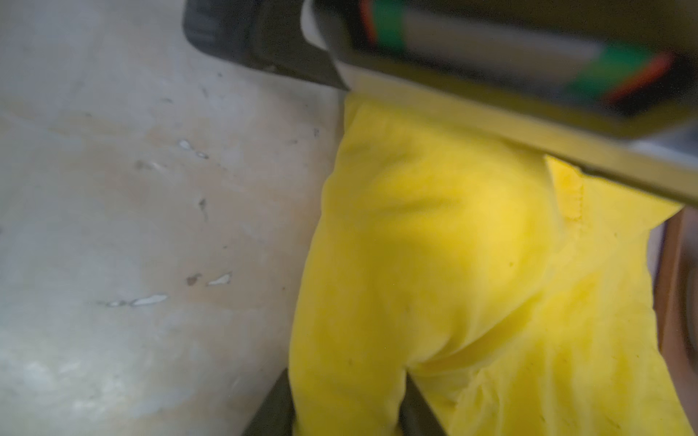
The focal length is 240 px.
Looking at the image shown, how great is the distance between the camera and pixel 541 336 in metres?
0.139

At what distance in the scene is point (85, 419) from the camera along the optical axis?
72mm

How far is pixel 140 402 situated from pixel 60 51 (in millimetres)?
104

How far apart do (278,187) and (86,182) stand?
5.7 centimetres

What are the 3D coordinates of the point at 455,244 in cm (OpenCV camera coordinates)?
(3.3, 0.5, 7.3)

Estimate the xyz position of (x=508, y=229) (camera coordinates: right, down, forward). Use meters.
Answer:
(0.052, 0.001, 0.078)

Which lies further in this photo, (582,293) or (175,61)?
(582,293)

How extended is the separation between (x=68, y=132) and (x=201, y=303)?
63mm

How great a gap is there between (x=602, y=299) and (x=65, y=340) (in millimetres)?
259

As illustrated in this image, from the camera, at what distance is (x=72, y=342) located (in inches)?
2.83

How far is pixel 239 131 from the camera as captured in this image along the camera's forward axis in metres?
0.093

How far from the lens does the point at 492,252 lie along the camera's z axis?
0.250 ft

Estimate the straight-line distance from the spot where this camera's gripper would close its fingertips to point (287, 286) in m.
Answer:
0.040

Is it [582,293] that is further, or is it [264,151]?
[582,293]

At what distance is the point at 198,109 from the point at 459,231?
97mm

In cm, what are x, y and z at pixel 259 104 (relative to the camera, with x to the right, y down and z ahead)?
(-3.4, -4.5, 9.7)

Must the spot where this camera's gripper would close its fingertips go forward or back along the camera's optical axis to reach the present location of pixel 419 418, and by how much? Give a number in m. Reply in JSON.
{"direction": "back", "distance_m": 0.029}

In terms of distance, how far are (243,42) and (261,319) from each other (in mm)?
84

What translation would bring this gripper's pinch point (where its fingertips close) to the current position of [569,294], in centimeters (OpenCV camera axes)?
(13.0, -1.3, 5.1)

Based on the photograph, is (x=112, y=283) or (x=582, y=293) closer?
(x=112, y=283)

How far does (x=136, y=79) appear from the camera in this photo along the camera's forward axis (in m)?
0.081

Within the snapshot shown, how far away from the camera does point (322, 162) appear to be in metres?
0.108

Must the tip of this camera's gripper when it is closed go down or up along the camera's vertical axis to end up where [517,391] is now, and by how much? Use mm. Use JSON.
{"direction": "down", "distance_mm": 33}

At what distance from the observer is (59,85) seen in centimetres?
7.3

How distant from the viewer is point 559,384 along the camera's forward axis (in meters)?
0.141
